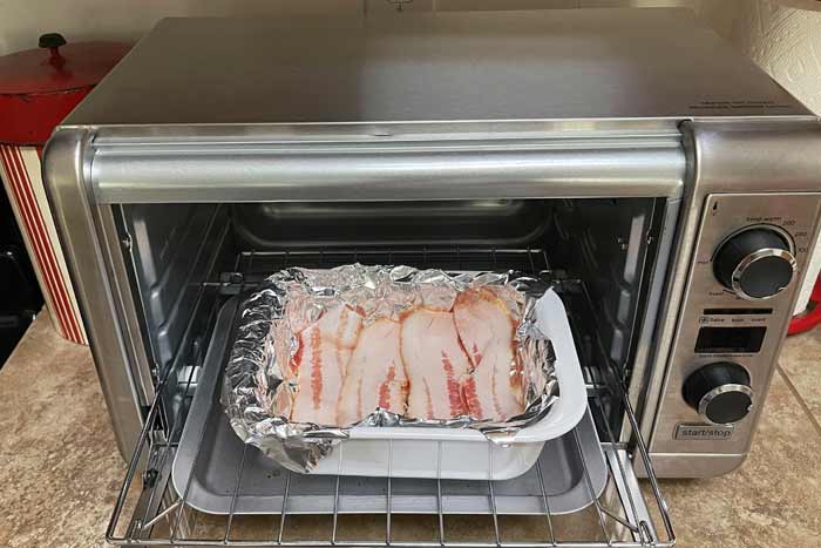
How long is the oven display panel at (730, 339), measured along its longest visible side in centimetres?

roughly 4.1 centimetres

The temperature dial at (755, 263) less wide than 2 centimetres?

no

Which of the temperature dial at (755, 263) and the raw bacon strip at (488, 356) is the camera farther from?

the raw bacon strip

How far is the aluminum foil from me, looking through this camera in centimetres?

roughly 82.1 centimetres

